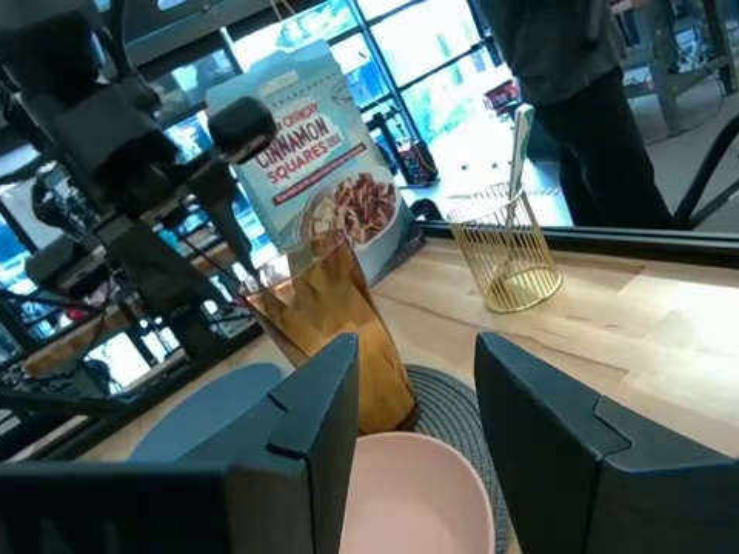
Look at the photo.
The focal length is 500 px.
viewer distance to the spot at pixel <388, 37>: 12.7 ft
camera range to the spot at pixel <344, 39>: 12.7 ft
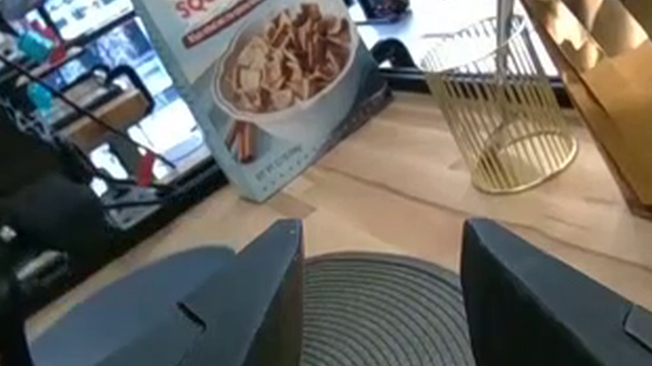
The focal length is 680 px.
viewer distance to the spot at pixel <280, 38>: 2.2 ft
camera range to the spot at pixel <602, 141>: 1.2 ft
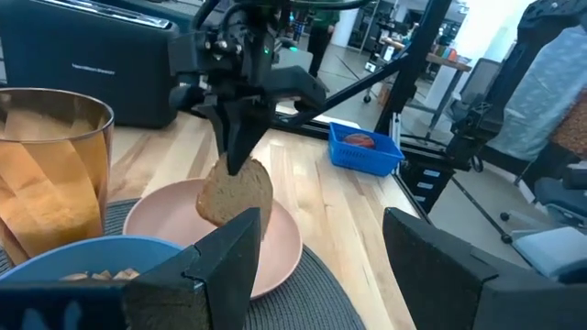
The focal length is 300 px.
viewer distance to the spot at pixel <0, 170>: 0.6 ft
camera range to the spot at pixel <72, 243>: 0.7 ft
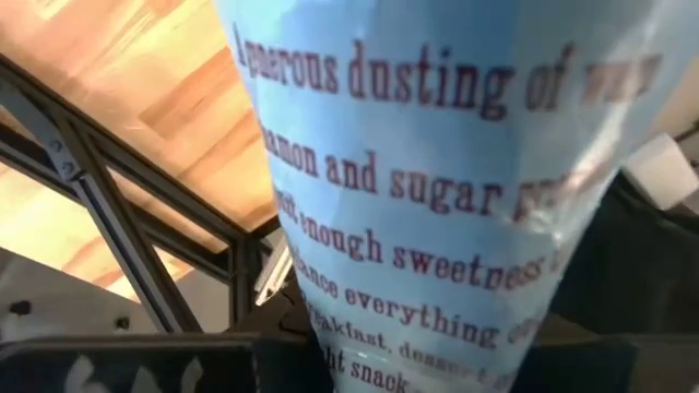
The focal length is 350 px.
viewer distance to the spot at pixel <164, 174>: 1.2 ft
camera range to the spot at pixel <260, 229>: 1.5 ft
